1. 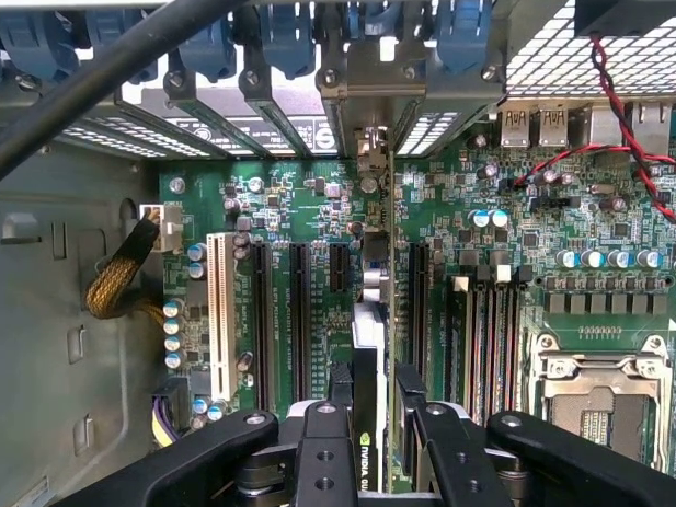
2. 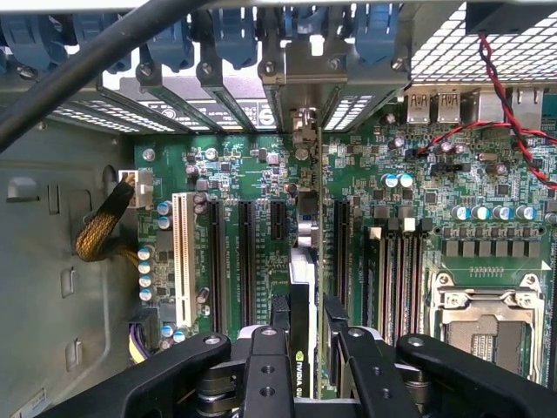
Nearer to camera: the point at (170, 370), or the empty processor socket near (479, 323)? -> Of the point at (170, 370) and the empty processor socket near (479, 323), nearest the camera position is the point at (170, 370).
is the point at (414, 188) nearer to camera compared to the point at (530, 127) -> no
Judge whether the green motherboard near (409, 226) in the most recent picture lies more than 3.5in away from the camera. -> yes
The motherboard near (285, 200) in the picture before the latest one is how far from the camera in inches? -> Judging by eye, the motherboard near (285, 200) in the picture before the latest one is 9in from the camera.
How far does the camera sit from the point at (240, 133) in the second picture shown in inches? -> The distance between the lens and the point at (240, 133) in the second picture shown is 9in.
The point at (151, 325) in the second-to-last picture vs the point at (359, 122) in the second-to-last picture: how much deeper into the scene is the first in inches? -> The depth of the point at (151, 325) in the second-to-last picture exceeds that of the point at (359, 122) in the second-to-last picture by 3in.
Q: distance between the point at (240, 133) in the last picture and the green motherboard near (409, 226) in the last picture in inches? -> The distance of the point at (240, 133) in the last picture from the green motherboard near (409, 226) in the last picture is about 5in.
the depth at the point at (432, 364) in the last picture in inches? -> Measured from the camera, the point at (432, 364) in the last picture is 4in away.
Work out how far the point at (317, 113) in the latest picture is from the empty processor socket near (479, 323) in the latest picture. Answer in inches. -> distance from the point at (317, 113) in the latest picture to the empty processor socket near (479, 323) in the latest picture is roughly 7in
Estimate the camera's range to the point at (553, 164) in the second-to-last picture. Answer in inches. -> Looking through the camera, the point at (553, 164) in the second-to-last picture is about 8in away.
